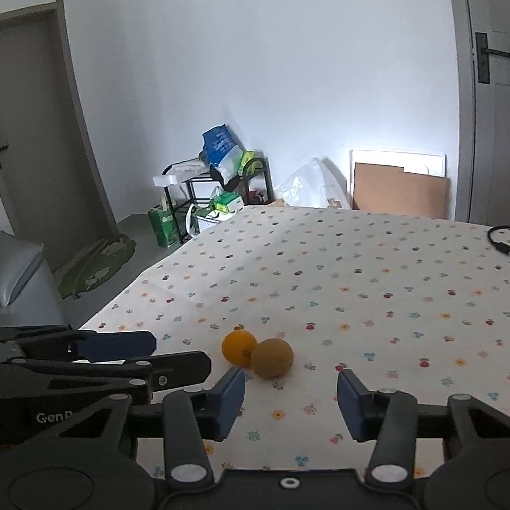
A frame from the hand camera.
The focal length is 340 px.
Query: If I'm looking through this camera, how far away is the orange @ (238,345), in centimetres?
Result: 22.5 centimetres
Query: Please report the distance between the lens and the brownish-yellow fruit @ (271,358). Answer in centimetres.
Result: 21.4 centimetres
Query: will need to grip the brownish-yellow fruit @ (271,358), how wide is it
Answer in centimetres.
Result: 2.7 centimetres
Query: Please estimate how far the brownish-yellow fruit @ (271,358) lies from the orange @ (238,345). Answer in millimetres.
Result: 26 millimetres
